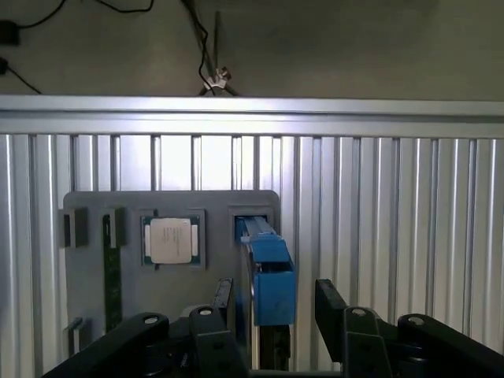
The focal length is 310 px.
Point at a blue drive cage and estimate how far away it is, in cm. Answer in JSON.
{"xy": [272, 267], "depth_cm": 14.9}
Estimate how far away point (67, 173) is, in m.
0.30
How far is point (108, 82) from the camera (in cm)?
110.8
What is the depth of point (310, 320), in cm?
31.2
